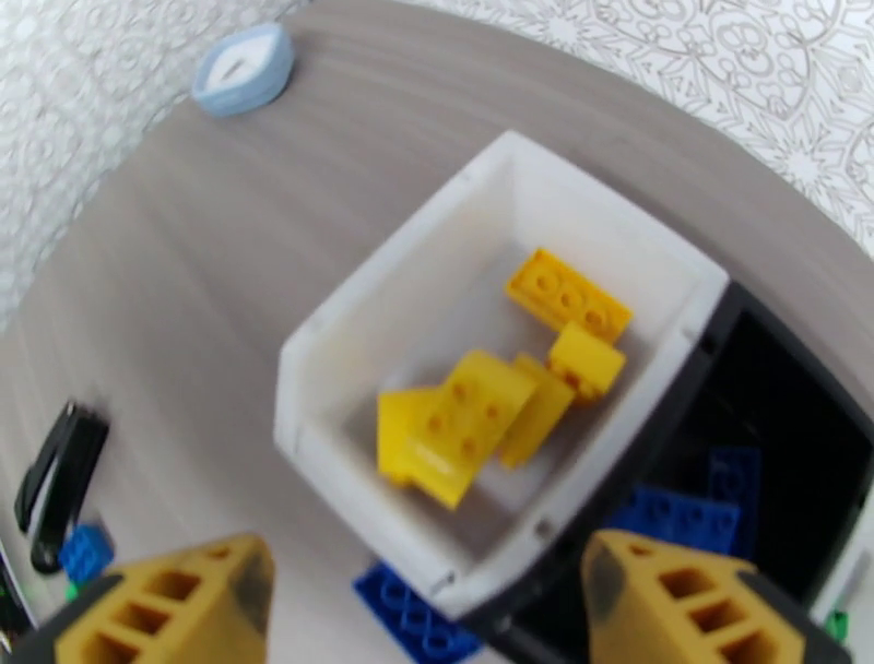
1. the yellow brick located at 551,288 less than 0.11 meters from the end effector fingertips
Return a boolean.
False
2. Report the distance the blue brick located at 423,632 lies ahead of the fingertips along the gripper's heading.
3.9 centimeters
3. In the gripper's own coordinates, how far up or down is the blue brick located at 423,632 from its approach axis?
Down by 12.2 centimeters
